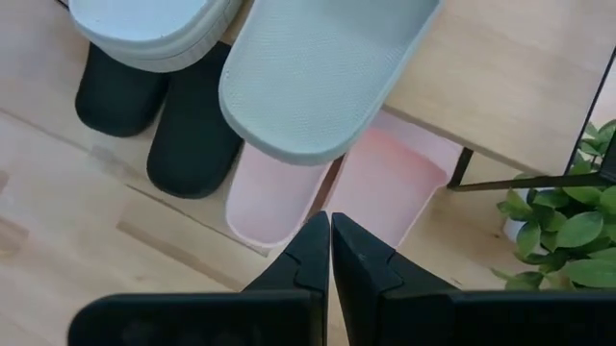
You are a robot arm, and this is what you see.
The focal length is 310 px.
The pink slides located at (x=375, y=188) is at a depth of two hundred ninety-four millimetres.
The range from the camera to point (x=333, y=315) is three hundred fourteen millimetres.
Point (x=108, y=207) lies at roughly three hundred twenty-four millimetres from the camera.
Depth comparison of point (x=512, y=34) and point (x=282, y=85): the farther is point (x=512, y=34).
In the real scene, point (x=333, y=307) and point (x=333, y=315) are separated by nine millimetres, point to point.
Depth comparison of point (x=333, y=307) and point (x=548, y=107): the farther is point (x=333, y=307).
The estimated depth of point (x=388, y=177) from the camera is two hundred ninety-four millimetres.
